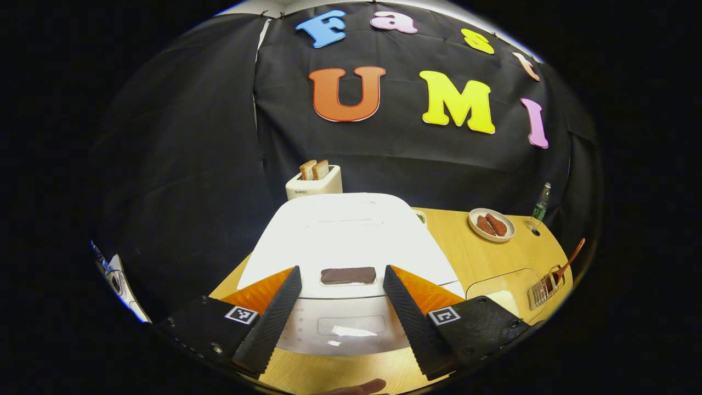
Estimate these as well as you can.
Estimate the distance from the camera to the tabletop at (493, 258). ~35.0 cm
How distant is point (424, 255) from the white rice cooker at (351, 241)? ~9.0 cm
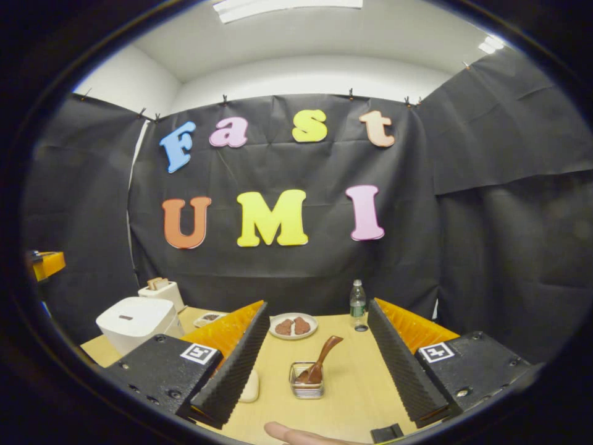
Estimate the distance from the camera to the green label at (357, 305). ~66.3 cm
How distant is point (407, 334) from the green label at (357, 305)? ~67.0 cm
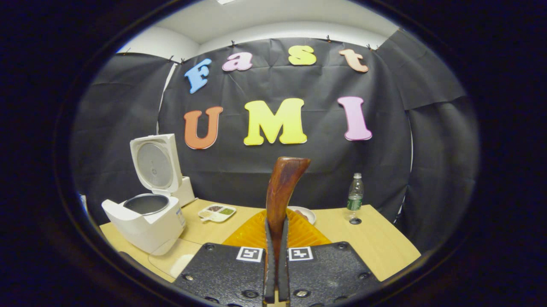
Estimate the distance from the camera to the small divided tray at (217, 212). ~56.1 cm
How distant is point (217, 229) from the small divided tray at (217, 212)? ~14.6 cm
